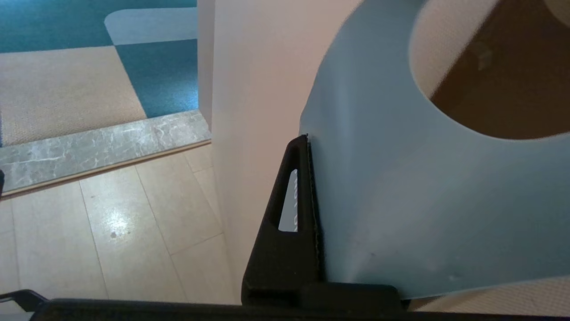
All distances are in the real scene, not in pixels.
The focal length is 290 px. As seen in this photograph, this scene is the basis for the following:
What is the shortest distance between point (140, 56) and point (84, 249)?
1.215 meters

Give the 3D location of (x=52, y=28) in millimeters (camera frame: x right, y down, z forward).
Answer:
(-1394, -799, 1720)

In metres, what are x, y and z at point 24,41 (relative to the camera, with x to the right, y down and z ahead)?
(-1.443, -0.668, 1.595)

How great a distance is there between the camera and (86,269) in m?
0.916

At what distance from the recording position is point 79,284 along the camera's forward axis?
0.884m

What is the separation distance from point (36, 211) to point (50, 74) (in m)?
0.839

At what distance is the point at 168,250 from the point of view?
1.003 m

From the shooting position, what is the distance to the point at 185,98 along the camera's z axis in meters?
1.541

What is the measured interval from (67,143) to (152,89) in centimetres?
50.9

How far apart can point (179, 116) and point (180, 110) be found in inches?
2.57

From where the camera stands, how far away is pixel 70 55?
1.590m

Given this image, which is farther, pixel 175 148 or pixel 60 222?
pixel 175 148

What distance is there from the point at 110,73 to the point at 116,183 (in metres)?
0.766

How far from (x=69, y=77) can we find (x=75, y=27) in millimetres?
534

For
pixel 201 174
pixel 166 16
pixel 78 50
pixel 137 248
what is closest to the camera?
pixel 137 248

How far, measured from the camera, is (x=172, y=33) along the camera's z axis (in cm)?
197.0

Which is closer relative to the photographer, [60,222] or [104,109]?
[60,222]

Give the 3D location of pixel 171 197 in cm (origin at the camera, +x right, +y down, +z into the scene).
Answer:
(-45.1, 14.0, 113.8)

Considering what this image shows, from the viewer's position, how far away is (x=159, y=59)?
173.7cm

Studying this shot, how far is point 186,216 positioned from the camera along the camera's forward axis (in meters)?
1.099

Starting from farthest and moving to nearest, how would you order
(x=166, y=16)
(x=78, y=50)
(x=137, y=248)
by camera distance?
(x=166, y=16) → (x=78, y=50) → (x=137, y=248)

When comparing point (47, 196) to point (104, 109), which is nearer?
point (47, 196)

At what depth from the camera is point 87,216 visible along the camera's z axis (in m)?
1.023
